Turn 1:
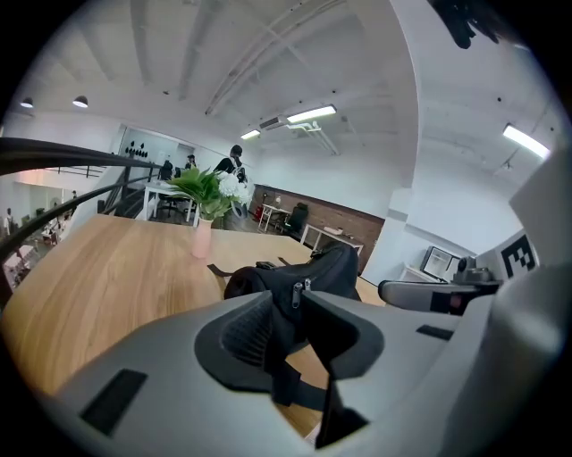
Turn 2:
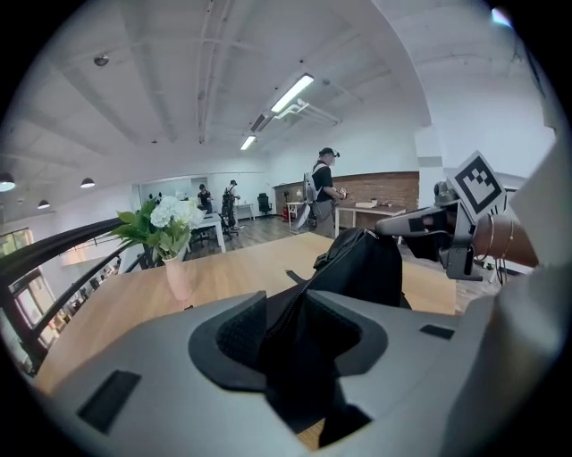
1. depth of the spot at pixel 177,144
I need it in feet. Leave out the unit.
12.4
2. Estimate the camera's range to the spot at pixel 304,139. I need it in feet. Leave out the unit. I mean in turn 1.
12.0
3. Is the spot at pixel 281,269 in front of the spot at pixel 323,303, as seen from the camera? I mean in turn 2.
no
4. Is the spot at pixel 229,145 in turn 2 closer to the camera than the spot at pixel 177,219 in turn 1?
no
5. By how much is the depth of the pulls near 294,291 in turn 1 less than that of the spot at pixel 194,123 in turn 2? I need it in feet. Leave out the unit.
9.4
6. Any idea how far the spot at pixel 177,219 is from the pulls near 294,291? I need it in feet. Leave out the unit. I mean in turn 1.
10.2
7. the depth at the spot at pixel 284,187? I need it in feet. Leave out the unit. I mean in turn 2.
16.2
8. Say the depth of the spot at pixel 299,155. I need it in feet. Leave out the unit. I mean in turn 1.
13.3
